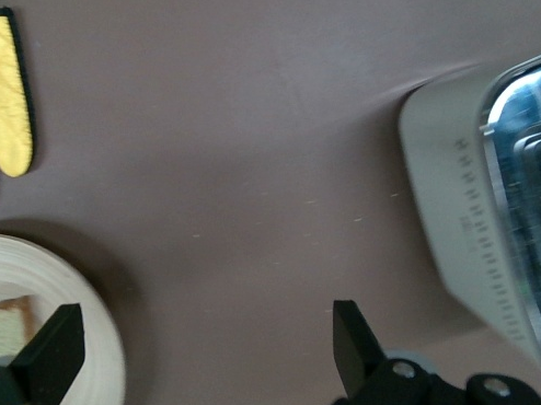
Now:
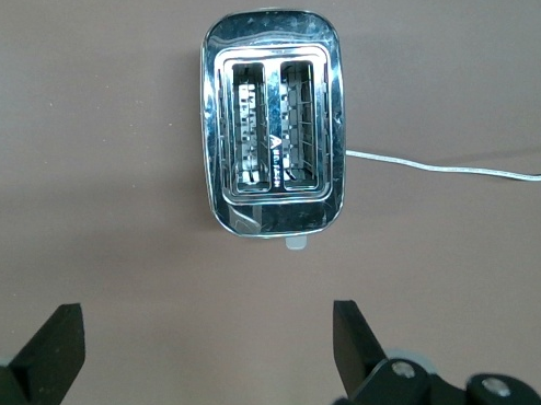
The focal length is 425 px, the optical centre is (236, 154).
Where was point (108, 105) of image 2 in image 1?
[272, 216]
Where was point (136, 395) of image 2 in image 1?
out of view
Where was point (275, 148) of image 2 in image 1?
out of view
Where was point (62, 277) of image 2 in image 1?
out of view
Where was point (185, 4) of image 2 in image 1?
[341, 60]
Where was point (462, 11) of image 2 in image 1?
out of view
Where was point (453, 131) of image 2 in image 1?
out of view
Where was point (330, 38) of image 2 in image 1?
out of view
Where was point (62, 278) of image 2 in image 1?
out of view
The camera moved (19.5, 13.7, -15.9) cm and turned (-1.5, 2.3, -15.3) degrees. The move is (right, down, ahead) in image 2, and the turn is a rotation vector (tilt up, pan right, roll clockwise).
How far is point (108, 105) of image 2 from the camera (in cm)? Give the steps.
Same point in image 1: (272, 216)
Lens distortion: small
Corrected for the turn = (272, 216) rotated by (1.5, -2.3, 15.3) degrees = (239, 210)
Parallax in x = 239 - 108 = 131 px
Pixels from centre = 239 - 236 = 3 px
Depth = (focal length · move right - pixels from centre · move ahead) / parallax = (425 · 19.5 - 3 · (-15.9)) / 131 = (8287.5 - (-47.7)) / 131 = 8335.2 / 131 = 63.6 cm
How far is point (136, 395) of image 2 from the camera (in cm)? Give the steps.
Same point in image 1: out of view, so can't triangulate
Estimated depth ≈ 68.6 cm
